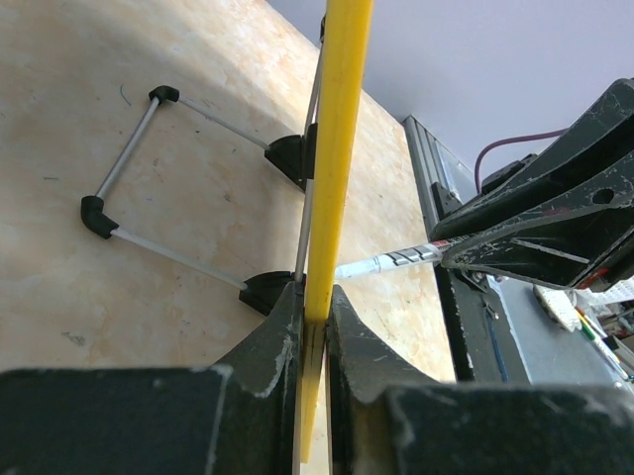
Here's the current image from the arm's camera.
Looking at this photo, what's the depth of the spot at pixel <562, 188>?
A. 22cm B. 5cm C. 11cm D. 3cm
A

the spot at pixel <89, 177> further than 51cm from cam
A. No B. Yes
A

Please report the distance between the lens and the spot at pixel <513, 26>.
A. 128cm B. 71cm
B

